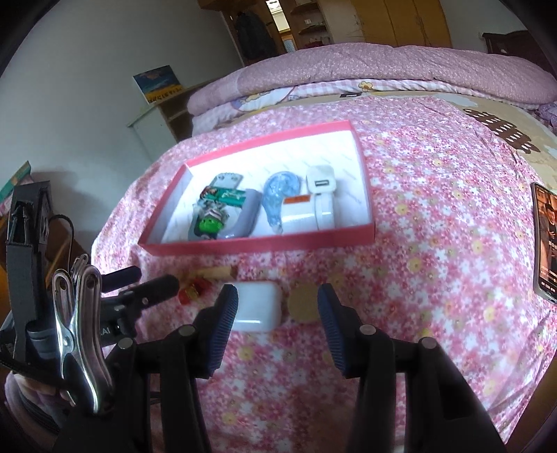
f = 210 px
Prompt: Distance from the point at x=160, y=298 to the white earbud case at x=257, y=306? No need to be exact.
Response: 76 mm

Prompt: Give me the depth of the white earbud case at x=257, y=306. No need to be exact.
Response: 160 mm

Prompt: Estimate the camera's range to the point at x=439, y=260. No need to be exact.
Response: 139 mm

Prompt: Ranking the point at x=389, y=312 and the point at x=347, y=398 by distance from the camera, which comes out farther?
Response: The point at x=389, y=312

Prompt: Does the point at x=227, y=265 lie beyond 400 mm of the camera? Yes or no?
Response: No

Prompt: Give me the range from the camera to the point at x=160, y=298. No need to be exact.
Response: 141 mm

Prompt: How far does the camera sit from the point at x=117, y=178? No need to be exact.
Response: 1178 mm

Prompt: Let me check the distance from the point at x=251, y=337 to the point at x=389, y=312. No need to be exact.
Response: 111 mm

